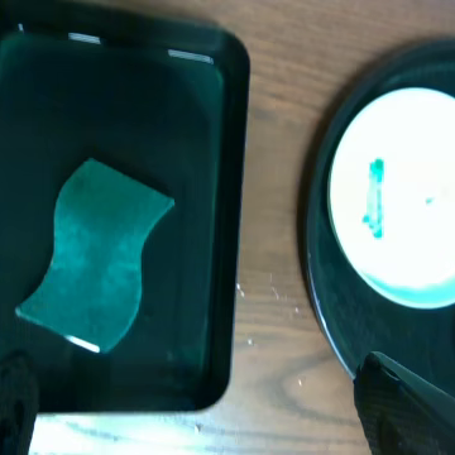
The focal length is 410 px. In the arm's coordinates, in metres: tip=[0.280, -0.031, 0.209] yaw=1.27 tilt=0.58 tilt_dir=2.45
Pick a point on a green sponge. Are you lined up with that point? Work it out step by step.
Green sponge: at (95, 253)
Where the gripper would land: (125, 297)
Offset right in the picture ~ -0.021 m
Offset up in the picture ~ 0.030 m
Picture right, in the arm's axes = (cos(yaw), sin(yaw)) = (cos(1.27), sin(1.27)) = (0.296, 0.955)
Picture up, in the arm's axes = (-sin(yaw), cos(yaw)) = (-0.955, 0.296)
Move = offset right * picture right + offset up * picture up = -0.021 * (0.296, 0.955) + 0.030 * (-0.955, 0.296) = (-0.035, -0.011) m
Goal = tip + move = (0.280, -0.031) + (-0.035, -0.011) = (0.245, -0.042) m
Distance to move = sqrt((-0.035)**2 + (-0.011)**2) = 0.037 m
Lined up (within 0.02 m)? 0.037 >= 0.02, so no
